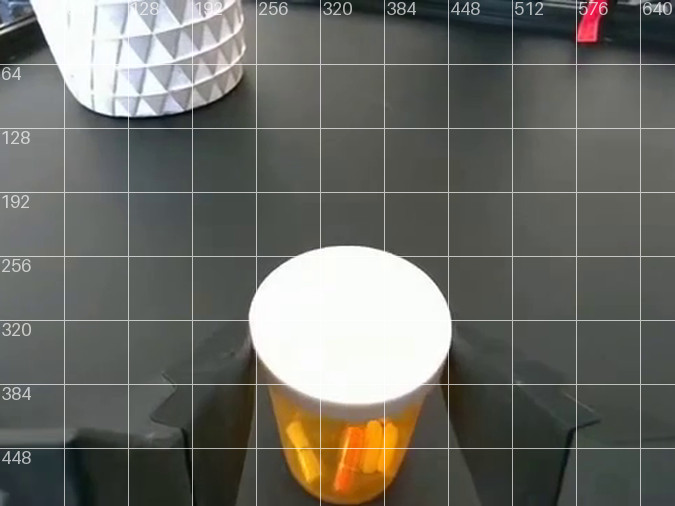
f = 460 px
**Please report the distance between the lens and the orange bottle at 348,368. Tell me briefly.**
Roughly 8.9 centimetres from the viewpoint.

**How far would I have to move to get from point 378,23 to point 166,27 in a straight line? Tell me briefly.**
About 21.7 centimetres apart.

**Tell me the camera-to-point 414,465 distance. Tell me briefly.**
Approximately 14.2 centimetres.

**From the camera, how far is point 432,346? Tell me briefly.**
Its depth is about 9.3 centimetres.

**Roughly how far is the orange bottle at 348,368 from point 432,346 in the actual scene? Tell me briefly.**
I get 1.8 centimetres.

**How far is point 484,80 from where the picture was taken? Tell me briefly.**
Looks like 32.8 centimetres.

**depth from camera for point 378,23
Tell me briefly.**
40.8 centimetres from the camera.

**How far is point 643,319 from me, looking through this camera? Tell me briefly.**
Approximately 18.4 centimetres.

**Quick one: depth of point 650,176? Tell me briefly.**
About 25.1 centimetres.

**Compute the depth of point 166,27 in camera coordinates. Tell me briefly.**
It's roughly 25.6 centimetres from the lens.

